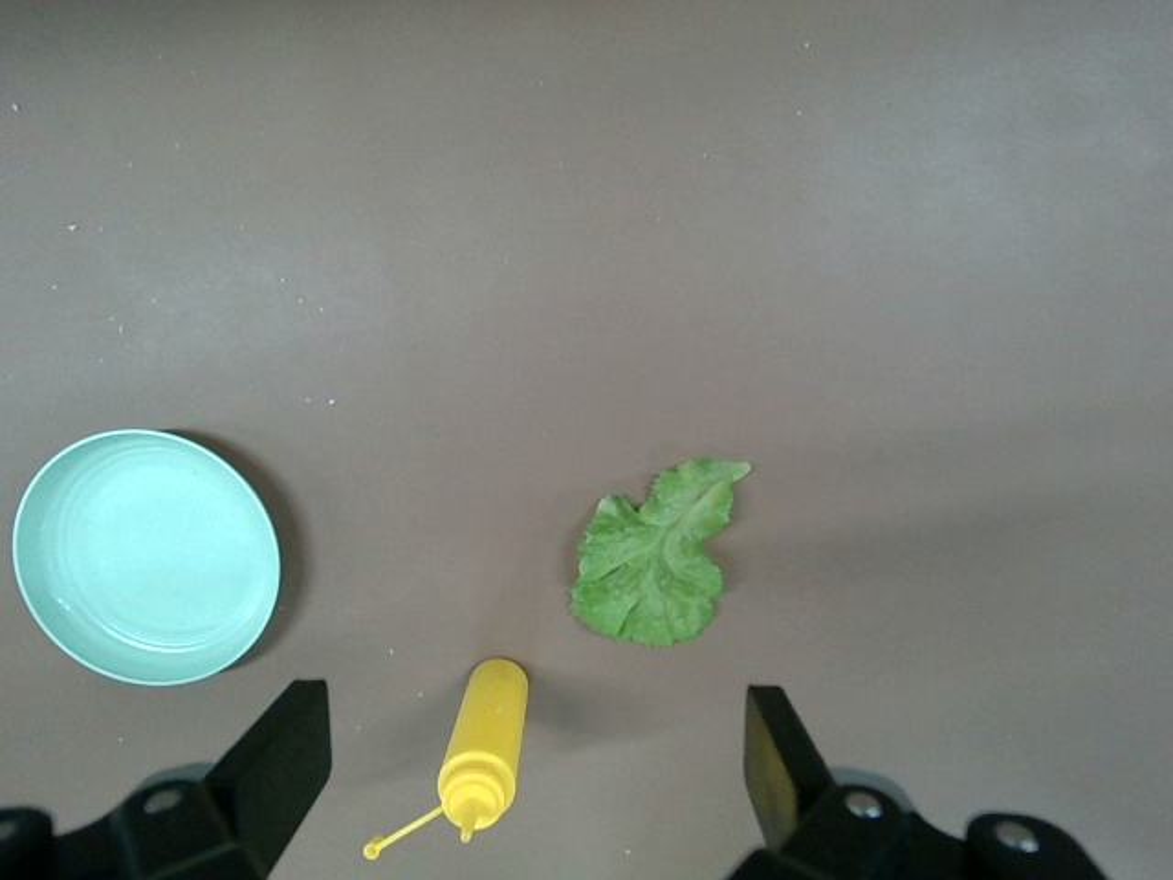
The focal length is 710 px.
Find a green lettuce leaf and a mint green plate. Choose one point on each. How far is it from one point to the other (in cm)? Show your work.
Green lettuce leaf: pixel (655, 556), depth ≈ 53.9 cm
Mint green plate: pixel (149, 556), depth ≈ 54.7 cm
Offset across the image ≈ 39.2 cm
Depth offset = 54.7 − 53.9 = 0.8 cm
Distance = √(offset across the image² + depth offset²) = √(39.2² + 0.8²) = 39.2 cm
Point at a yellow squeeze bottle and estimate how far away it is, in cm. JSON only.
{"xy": [486, 743], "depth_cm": 44.4}
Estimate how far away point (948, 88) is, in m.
0.50
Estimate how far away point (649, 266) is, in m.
0.52
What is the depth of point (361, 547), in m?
0.55
